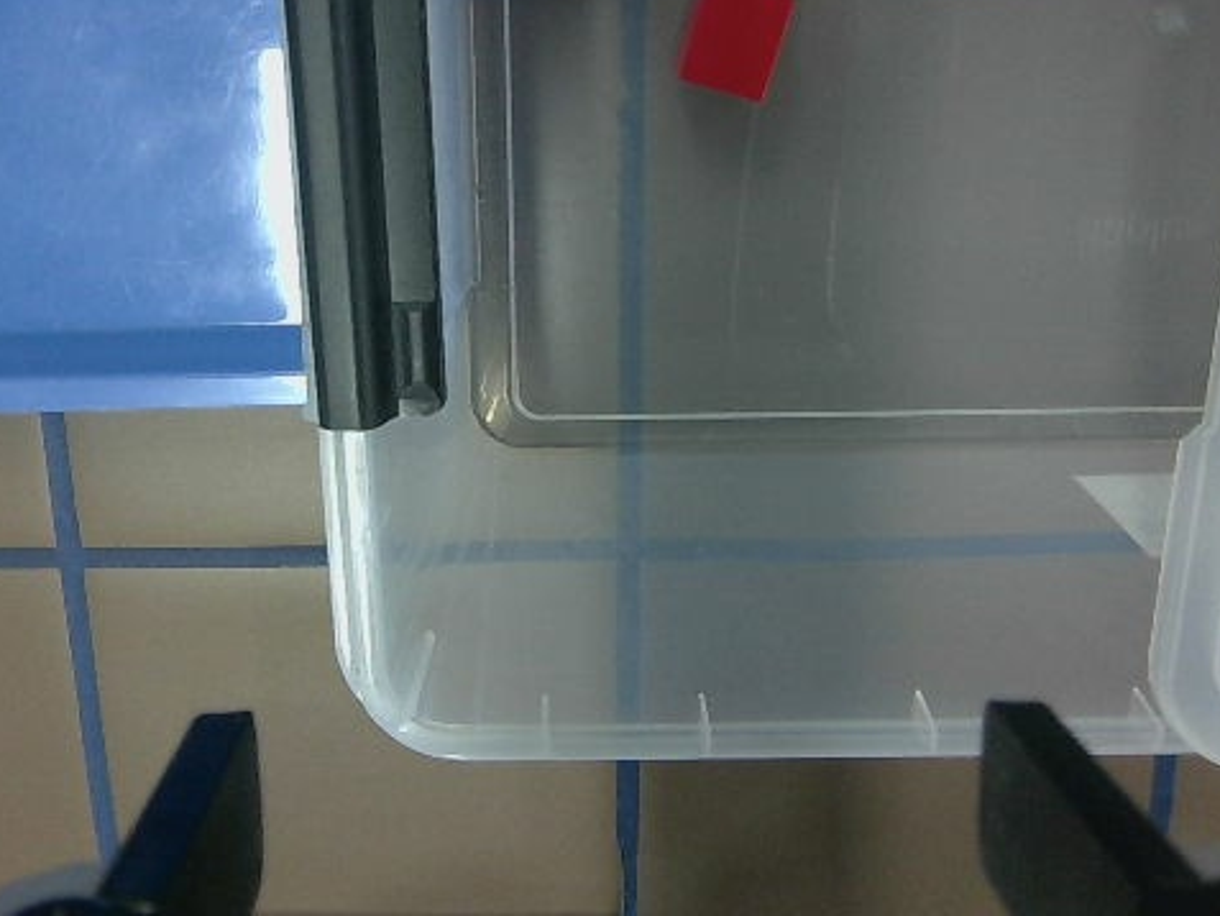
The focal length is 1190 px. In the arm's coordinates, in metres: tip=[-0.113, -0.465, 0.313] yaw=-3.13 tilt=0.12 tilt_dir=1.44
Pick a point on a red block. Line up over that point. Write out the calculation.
Red block: pixel (745, 14)
Where the gripper would land: (570, 271)
Offset right in the picture: about 0.059 m
Offset up in the picture: about 0.096 m
Picture right, in the arm's axes = (cos(yaw), sin(yaw)) = (cos(-3.13), sin(-3.13)) = (-1.000, -0.012)
Picture up, in the arm's axes = (-sin(yaw), cos(yaw)) = (0.012, -1.000)
Move = offset right * picture right + offset up * picture up = 0.059 * (-1.000, -0.012) + 0.096 * (0.012, -1.000) = (-0.058, -0.097) m
Goal = tip + move = (-0.113, -0.465) + (-0.058, -0.097) = (-0.171, -0.562) m
Distance to move = sqrt((-0.058)^2 + (-0.097)^2) = 0.113 m
Lined up before the move (within 0.02 m)? 0.113 >= 0.02, so no
